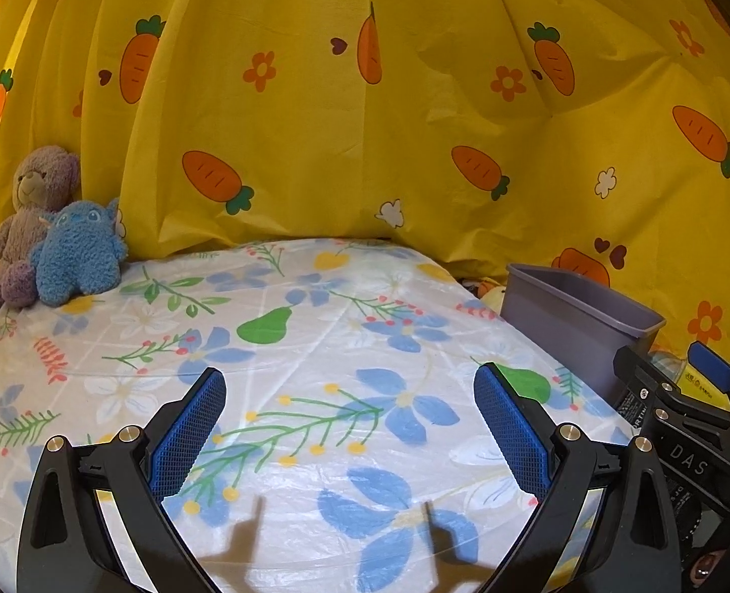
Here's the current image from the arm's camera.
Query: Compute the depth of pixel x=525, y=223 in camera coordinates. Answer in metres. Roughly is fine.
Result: Maybe 0.66 metres.
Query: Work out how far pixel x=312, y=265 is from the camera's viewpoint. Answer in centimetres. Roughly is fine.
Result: About 51 centimetres from the camera.
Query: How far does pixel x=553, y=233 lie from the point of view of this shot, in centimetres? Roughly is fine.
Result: Depth: 61 centimetres.
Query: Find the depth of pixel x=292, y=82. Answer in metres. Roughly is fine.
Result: I'd estimate 0.42 metres.
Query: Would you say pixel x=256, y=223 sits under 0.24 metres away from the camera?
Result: No
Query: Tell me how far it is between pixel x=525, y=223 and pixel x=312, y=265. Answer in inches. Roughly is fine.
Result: Around 21 inches, point to point.
